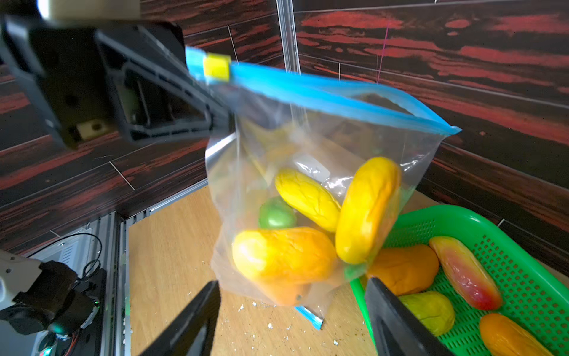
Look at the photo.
Where in the image do you see the green basket, and how far from the camera (in cm)? Answer: (x=461, y=212), 35cm
Find the yellow slider and give the pixel. Answer: (x=216, y=68)
